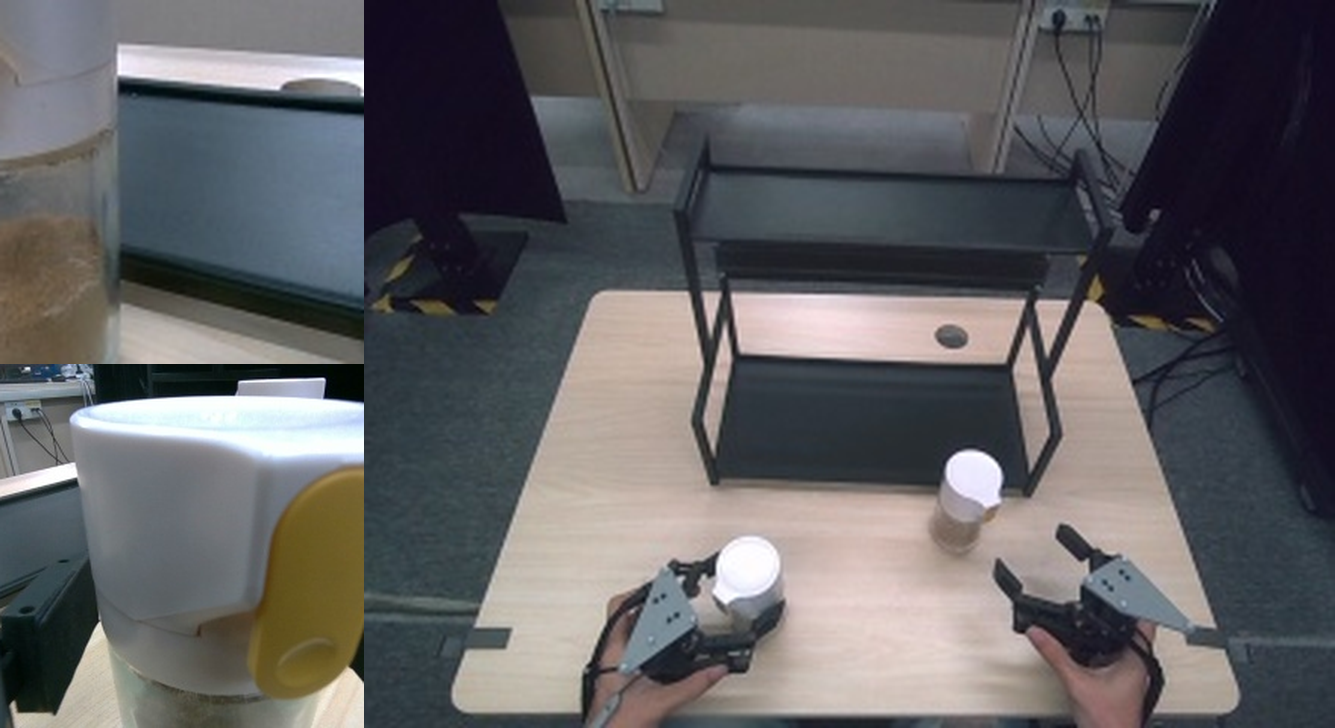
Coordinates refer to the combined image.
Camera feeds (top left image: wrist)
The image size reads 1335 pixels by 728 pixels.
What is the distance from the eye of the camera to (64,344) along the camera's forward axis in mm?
186

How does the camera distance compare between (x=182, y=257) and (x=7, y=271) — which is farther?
(x=182, y=257)

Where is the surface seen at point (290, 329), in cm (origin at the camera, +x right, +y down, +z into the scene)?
(3.9, 5.4, 24.8)

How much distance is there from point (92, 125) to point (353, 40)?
1.495 meters

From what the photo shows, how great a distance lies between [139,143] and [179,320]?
167 millimetres

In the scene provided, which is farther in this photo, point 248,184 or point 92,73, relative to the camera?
point 248,184

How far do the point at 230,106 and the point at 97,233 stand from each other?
276mm

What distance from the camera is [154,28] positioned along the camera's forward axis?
5.740 feet

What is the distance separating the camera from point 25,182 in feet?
0.526

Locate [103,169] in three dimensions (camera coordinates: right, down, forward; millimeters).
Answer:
(-22, -3, 181)

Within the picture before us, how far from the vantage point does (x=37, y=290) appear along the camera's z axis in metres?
0.174

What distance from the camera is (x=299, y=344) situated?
9.47 inches

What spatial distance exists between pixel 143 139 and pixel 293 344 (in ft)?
0.626

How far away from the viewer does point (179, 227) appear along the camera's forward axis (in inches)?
12.04

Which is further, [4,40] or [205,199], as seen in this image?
[205,199]

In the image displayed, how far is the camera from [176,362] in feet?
0.749

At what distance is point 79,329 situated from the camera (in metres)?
0.188

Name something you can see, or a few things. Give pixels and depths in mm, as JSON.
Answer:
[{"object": "black two-shelf metal rack", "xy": [281, 187], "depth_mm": 343}]
